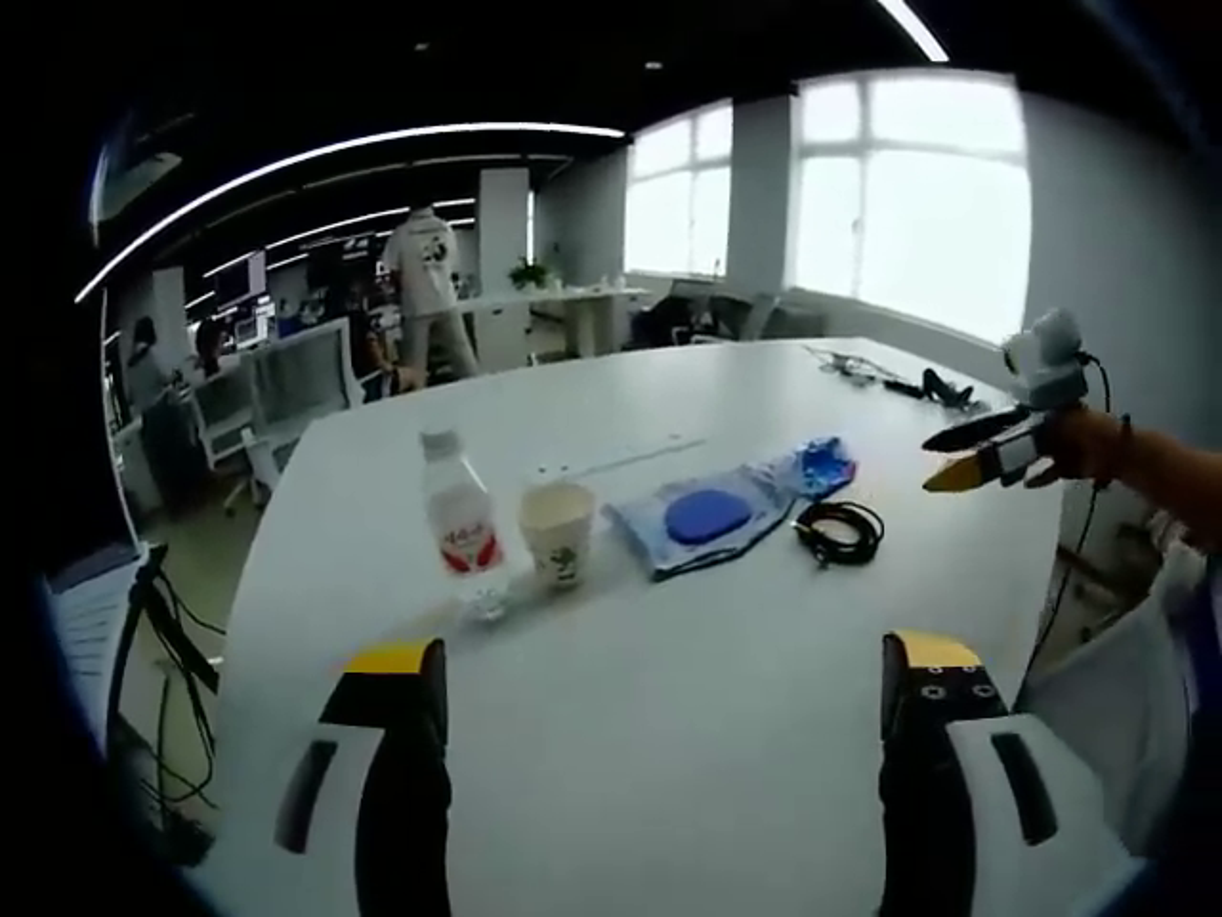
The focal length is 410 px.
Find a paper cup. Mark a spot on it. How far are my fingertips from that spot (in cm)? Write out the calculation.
Where the fingertips would meet: at (642, 628), depth ≈ 12.4 cm
Paper cup: at (558, 532), depth ≈ 32.5 cm
Forward = object depth - fingertip depth = 32.5 - 12.4 = 20.1 cm
Right of the fingertips ≈ -7.3 cm
Down from the fingertips ≈ -0.1 cm
Total distance = √(forward² + right² + down²) = √(20.1² + (-7.3)² + (-0.1)²) = 21.4 cm
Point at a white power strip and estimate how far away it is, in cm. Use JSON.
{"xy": [615, 457], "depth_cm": 59.9}
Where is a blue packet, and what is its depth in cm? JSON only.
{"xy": [823, 465], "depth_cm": 56.6}
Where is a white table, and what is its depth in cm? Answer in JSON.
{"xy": [764, 765], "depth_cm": 21.7}
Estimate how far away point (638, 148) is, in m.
3.435
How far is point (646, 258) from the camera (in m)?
3.908
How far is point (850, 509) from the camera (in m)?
0.475
